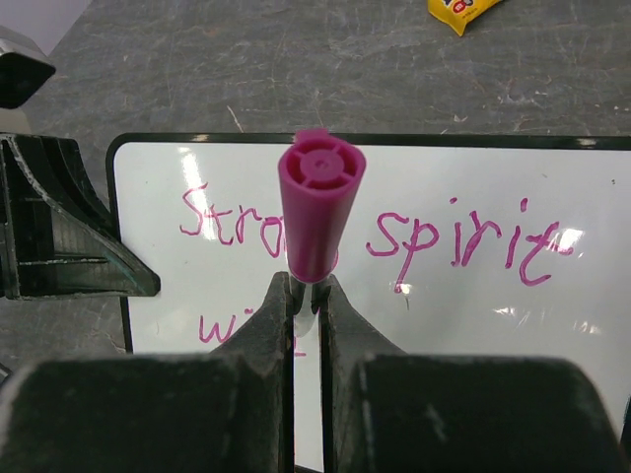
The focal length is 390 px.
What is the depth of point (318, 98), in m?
0.398
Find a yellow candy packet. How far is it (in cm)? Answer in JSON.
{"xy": [456, 14], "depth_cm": 37.7}
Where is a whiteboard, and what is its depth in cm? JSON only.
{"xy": [480, 248], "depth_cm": 18.1}
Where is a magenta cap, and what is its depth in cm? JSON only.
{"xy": [320, 169], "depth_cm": 5.9}
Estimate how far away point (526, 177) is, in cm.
16.9
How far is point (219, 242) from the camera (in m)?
0.229
